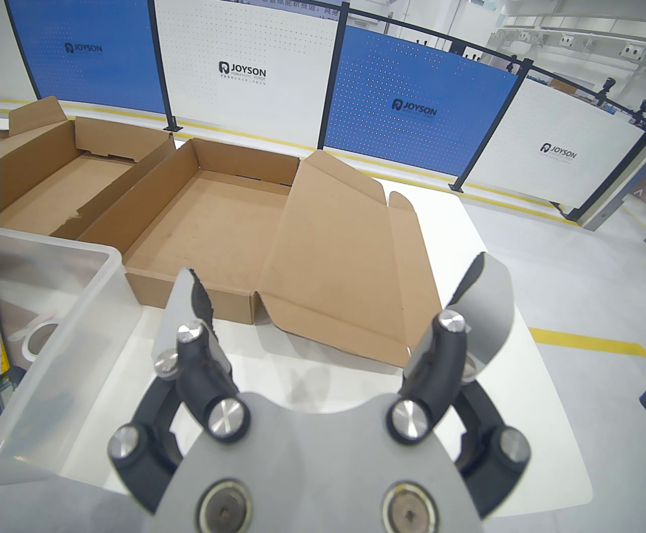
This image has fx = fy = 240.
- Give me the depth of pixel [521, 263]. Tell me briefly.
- 1.74 meters or so.
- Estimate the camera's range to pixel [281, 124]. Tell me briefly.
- About 2.23 meters.
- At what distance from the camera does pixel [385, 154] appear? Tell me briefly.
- Approximately 2.34 meters.
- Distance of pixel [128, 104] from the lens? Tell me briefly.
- Approximately 2.22 meters.
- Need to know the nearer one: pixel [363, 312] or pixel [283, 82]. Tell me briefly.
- Closer: pixel [363, 312]
